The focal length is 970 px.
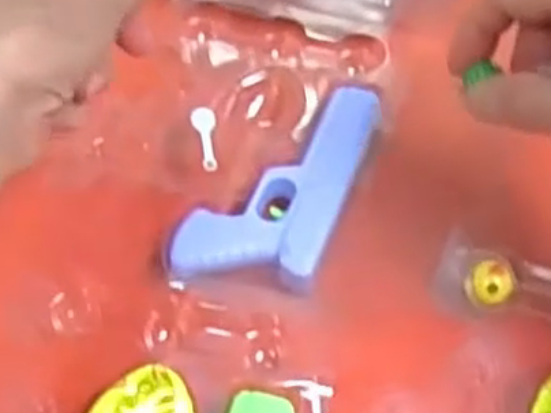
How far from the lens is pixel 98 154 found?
1.455 ft

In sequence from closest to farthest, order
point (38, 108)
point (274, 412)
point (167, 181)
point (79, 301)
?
point (38, 108) → point (274, 412) → point (79, 301) → point (167, 181)

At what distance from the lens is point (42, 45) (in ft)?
1.046

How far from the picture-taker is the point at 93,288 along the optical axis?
39.3 cm

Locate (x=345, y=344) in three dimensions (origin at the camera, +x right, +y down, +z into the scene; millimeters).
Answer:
(27, 53, 373)

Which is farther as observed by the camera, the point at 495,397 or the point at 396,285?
the point at 396,285

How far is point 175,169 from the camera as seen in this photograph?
1.446 ft

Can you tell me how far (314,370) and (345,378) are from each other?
0.040 feet

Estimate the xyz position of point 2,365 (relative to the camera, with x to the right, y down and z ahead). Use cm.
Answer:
(-10.6, 6.2, 37.8)

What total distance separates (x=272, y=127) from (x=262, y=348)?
4.64 inches

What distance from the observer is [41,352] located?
38.2cm

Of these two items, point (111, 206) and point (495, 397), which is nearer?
point (495, 397)

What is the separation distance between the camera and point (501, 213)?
43.0cm

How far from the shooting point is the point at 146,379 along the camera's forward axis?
358mm

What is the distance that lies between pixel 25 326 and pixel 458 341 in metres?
0.172

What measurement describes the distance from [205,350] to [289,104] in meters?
0.138

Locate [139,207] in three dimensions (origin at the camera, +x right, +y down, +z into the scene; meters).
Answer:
(-0.059, 0.001, 0.426)

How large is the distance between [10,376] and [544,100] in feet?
0.739

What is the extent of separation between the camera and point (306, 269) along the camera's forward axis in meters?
0.391

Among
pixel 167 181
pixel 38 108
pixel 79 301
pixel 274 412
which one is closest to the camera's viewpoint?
pixel 38 108

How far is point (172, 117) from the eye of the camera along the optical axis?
1.495 feet

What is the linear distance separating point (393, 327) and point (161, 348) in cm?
9.1

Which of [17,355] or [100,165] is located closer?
[17,355]
